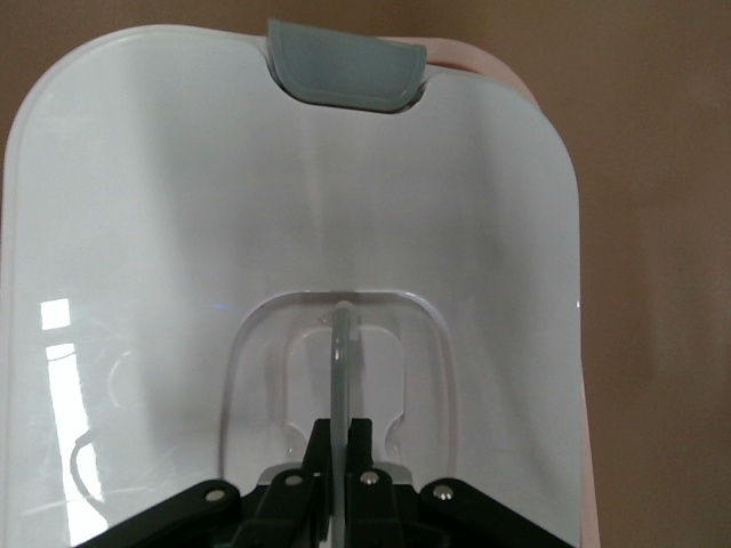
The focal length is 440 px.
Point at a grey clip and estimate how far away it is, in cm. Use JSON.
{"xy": [344, 63], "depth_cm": 19.3}
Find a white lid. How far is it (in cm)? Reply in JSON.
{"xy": [160, 228], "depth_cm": 19.2}
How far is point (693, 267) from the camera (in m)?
0.433
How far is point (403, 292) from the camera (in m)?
0.227
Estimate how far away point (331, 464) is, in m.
0.139
